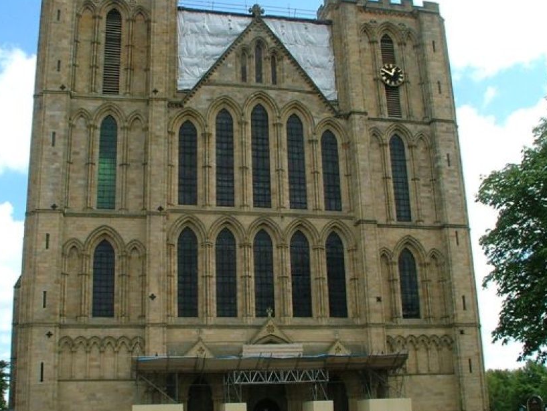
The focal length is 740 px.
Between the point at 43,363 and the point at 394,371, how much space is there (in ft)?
54.8

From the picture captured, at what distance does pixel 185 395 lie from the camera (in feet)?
112

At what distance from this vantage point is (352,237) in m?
38.6

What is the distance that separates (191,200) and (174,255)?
10.1ft

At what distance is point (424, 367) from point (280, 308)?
26.2ft

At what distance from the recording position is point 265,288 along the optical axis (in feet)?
121

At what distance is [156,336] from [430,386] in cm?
1400

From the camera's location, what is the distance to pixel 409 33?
145ft

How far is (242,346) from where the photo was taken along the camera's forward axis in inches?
1380

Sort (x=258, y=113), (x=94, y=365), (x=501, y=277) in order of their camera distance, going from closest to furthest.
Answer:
(x=501, y=277) → (x=94, y=365) → (x=258, y=113)

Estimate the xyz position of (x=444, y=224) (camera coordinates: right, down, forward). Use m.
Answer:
(9.11, 1.03, 39.96)

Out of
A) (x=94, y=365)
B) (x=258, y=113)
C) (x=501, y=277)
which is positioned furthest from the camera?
(x=258, y=113)

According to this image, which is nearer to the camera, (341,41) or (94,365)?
(94,365)

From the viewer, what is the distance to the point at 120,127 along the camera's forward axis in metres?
37.9

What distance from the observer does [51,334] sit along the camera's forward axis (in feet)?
109

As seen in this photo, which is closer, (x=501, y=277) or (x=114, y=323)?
(x=501, y=277)

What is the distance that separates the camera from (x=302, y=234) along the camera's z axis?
38.3 metres

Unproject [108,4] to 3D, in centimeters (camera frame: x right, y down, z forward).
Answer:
(-895, -1092, 4004)

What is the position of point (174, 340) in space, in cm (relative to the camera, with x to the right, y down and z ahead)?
(-464, 629, 3467)

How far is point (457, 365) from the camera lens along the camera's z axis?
37.9 metres

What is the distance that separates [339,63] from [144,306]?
58.6ft

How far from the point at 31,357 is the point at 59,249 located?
5.09 meters
